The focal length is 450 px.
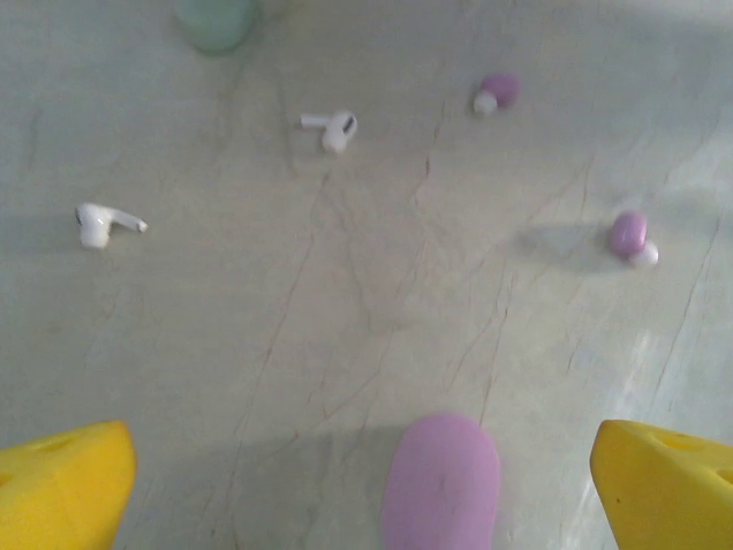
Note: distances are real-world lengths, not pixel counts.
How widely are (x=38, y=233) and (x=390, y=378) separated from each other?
7.67 inches

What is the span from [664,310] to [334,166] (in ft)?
0.581

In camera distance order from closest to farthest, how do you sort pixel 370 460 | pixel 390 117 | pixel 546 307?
1. pixel 370 460
2. pixel 546 307
3. pixel 390 117

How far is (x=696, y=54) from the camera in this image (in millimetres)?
268

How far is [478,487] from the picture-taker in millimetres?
187

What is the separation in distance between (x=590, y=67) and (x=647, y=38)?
44mm

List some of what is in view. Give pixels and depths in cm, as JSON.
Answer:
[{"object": "lilac case", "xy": [443, 482], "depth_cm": 18.5}]

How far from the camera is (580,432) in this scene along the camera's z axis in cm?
19.5

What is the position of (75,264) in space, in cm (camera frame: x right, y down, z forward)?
(-14.6, -0.5, 22.4)

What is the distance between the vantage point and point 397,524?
179 mm

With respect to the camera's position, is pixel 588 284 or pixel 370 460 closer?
pixel 370 460

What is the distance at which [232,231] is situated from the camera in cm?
23.0

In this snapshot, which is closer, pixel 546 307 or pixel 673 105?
pixel 546 307

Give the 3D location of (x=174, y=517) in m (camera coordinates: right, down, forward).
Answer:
(-0.079, 0.100, 0.184)

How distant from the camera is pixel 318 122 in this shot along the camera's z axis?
0.810ft

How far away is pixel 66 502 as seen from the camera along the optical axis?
0.227ft

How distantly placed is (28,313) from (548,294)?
9.89 inches

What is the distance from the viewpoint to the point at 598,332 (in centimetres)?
21.0
